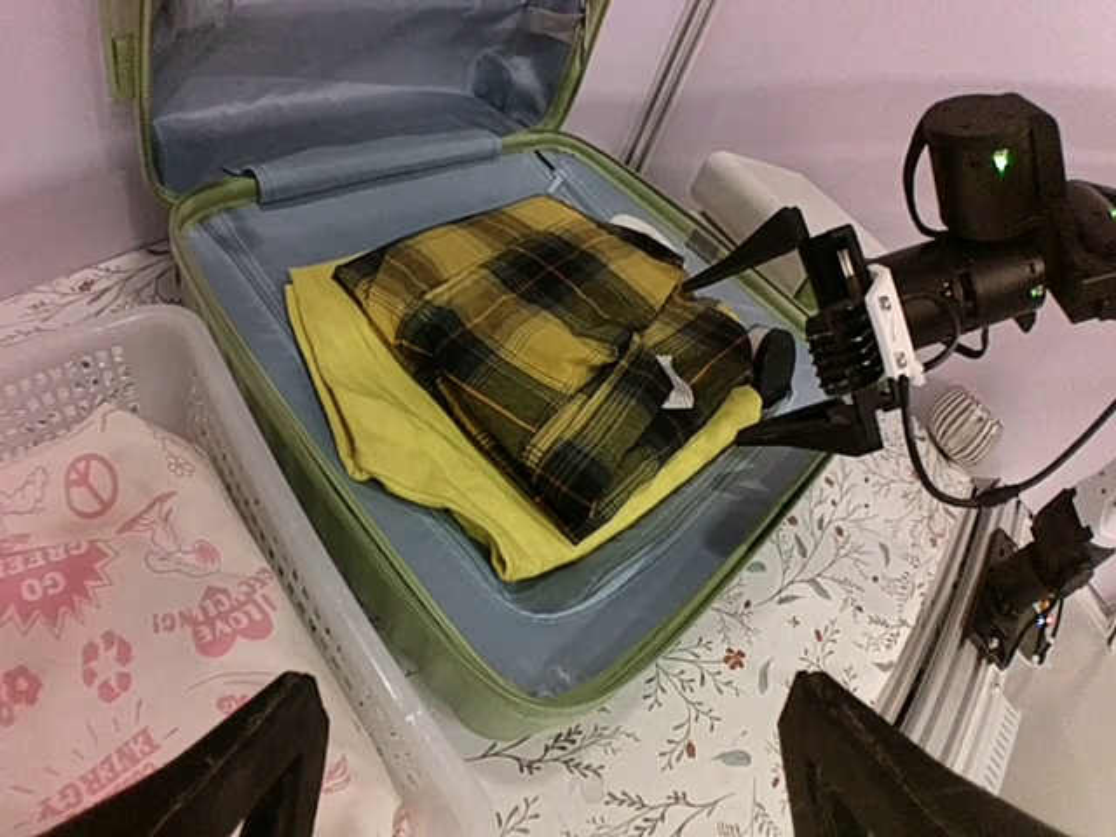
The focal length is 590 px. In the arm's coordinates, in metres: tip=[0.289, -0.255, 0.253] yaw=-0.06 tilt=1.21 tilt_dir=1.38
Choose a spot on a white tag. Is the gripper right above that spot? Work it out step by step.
White tag: pixel (680, 400)
Going straight down, the gripper lands at: (437, 785)
Error right in the picture ≈ 0.128 m
Error up in the picture ≈ 0.230 m
Picture right, in the arm's axes = (cos(yaw), sin(yaw)) = (cos(-0.06), sin(-0.06)) = (0.998, -0.060)
Picture up, in the arm's axes = (-sin(yaw), cos(yaw)) = (0.060, 0.998)
Move = error right × picture right + error up × picture up = 0.128 × (0.998, -0.060) + 0.230 × (0.060, 0.998) = (0.142, 0.222) m
New position = tip + move = (0.289, -0.255) + (0.142, 0.222) = (0.431, -0.033) m
Length of the move = √(0.142² + 0.222²) = 0.264 m
Lined up (within 0.02 m)? 0.264 ≥ 0.02, so no
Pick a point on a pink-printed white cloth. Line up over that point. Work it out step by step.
Pink-printed white cloth: pixel (149, 618)
Going straight down, the gripper lands at: (437, 785)
Error right in the picture ≈ -0.127 m
Error up in the picture ≈ 0.043 m
Picture right, in the arm's axes = (cos(yaw), sin(yaw)) = (cos(-0.06), sin(-0.06)) = (0.998, -0.060)
Picture up, in the arm's axes = (-sin(yaw), cos(yaw)) = (0.060, 0.998)
Move = error right × picture right + error up × picture up = -0.127 × (0.998, -0.060) + 0.043 × (0.060, 0.998) = (-0.124, 0.051) m
New position = tip + move = (0.289, -0.255) + (-0.124, 0.051) = (0.165, -0.204) m
Length of the move = √((-0.124)² + 0.051²) = 0.134 m
Lined up already (within 0.02 m)? 0.134 ≥ 0.02, so no
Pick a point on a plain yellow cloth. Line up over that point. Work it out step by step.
Plain yellow cloth: pixel (396, 440)
Going straight down, the gripper lands at: (437, 785)
Error right in the picture ≈ -0.037 m
Error up in the picture ≈ 0.158 m
Picture right, in the arm's axes = (cos(yaw), sin(yaw)) = (cos(-0.06), sin(-0.06)) = (0.998, -0.060)
Picture up, in the arm's axes = (-sin(yaw), cos(yaw)) = (0.060, 0.998)
Move = error right × picture right + error up × picture up = -0.037 × (0.998, -0.060) + 0.158 × (0.060, 0.998) = (-0.027, 0.160) m
New position = tip + move = (0.289, -0.255) + (-0.027, 0.160) = (0.262, -0.095) m
Length of the move = √((-0.027)² + 0.160²) = 0.162 m
Lined up already (within 0.02 m)? 0.162 ≥ 0.02, so no
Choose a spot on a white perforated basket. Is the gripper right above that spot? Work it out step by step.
White perforated basket: pixel (149, 361)
Going straight down, the gripper lands at: (437, 785)
Error right in the picture ≈ -0.198 m
Error up in the picture ≈ 0.197 m
Picture right, in the arm's axes = (cos(yaw), sin(yaw)) = (cos(-0.06), sin(-0.06)) = (0.998, -0.060)
Picture up, in the arm's axes = (-sin(yaw), cos(yaw)) = (0.060, 0.998)
Move = error right × picture right + error up × picture up = -0.198 × (0.998, -0.060) + 0.197 × (0.060, 0.998) = (-0.186, 0.208) m
New position = tip + move = (0.289, -0.255) + (-0.186, 0.208) = (0.103, -0.047) m
Length of the move = √((-0.186)² + 0.208²) = 0.279 m
Lined up (within 0.02 m)? 0.279 ≥ 0.02, so no
